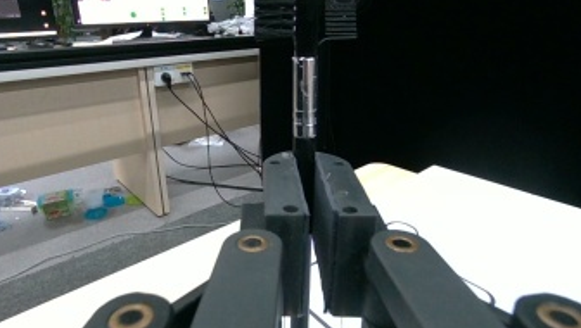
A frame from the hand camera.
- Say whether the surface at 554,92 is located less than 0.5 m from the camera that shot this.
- no
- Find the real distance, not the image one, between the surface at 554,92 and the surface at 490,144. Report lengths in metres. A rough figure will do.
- 0.20 m
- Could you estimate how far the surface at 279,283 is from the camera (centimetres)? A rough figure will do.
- 6 cm
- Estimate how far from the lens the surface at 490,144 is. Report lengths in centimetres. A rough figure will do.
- 106 cm
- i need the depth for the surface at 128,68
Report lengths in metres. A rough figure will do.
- 1.37 m
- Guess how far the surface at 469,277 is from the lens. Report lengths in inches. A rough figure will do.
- 13 in
